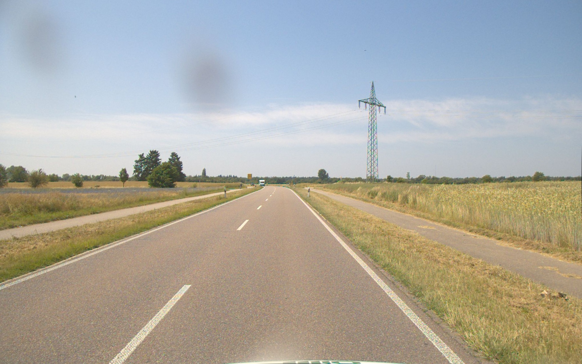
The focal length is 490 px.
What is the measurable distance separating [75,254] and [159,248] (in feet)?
5.87

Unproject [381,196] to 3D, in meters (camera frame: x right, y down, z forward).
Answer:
(7.47, 1.44, 42.51)

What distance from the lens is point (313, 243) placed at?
40.3ft

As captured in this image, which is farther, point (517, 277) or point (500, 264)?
point (500, 264)

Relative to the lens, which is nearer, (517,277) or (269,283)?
(269,283)

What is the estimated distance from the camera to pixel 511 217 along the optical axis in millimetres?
18122

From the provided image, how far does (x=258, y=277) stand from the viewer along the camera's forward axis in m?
7.98

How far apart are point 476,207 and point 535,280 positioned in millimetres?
12626

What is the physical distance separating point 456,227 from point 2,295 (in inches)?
681

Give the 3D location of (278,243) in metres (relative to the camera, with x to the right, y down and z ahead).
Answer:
(-0.44, 1.53, 12.20)

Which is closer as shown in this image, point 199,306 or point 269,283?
point 199,306

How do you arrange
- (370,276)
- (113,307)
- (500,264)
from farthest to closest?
(500,264) > (370,276) > (113,307)

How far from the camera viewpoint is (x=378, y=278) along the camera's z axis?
25.8ft

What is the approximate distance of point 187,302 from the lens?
20.4 feet

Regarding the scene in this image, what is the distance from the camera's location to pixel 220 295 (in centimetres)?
663

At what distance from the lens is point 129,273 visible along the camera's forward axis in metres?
8.23

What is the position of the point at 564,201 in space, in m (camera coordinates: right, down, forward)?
(8.68, 0.69, 15.83)

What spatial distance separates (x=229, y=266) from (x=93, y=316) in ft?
11.3

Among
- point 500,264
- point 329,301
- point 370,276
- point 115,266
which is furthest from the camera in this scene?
point 500,264

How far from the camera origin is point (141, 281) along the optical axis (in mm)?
7543

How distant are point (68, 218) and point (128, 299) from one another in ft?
66.0

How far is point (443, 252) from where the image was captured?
39.4ft

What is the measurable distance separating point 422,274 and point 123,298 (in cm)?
443
